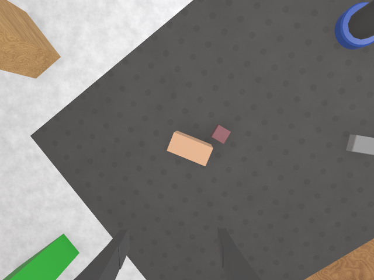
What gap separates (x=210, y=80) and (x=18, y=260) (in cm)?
163.4

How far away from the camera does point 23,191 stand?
1.166 meters

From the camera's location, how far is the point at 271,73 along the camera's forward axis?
0.445 m

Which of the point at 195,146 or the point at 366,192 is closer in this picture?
the point at 195,146

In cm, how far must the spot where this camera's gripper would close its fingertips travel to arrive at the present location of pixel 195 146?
29.2

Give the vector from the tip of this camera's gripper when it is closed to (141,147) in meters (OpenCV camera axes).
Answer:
(-0.106, -0.043, 0.357)

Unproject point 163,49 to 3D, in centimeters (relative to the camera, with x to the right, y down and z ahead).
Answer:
(-5.6, -21.4, 45.2)

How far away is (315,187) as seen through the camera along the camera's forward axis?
1.534ft

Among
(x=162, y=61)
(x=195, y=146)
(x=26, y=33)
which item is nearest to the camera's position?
(x=195, y=146)

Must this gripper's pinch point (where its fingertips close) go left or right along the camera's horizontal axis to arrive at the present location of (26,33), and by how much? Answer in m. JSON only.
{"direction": "left", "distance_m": 0.738}

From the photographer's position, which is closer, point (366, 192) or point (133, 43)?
point (366, 192)

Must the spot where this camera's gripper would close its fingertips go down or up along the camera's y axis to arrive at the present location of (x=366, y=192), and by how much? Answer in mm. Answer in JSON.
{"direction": "down", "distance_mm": 63}

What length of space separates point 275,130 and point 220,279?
0.414 meters

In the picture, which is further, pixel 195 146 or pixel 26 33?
pixel 26 33

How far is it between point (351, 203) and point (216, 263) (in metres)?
0.363

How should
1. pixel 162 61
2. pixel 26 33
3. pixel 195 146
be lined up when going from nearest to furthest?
pixel 195 146
pixel 162 61
pixel 26 33

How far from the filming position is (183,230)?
1.633 ft

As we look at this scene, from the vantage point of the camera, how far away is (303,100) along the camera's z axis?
0.447 metres

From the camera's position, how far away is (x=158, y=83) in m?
0.461

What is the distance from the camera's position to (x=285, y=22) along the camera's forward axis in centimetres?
43.1

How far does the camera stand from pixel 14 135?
113.1 cm

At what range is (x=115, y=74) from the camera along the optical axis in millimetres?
464

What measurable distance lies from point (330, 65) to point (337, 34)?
0.211 feet

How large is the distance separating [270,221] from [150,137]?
1.204 feet

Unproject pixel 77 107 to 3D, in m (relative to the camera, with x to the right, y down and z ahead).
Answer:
(-0.274, -0.081, 0.478)

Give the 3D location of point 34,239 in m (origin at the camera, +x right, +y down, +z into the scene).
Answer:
(-0.949, 0.618, 1.197)

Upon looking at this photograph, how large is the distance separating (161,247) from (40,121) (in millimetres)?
1063
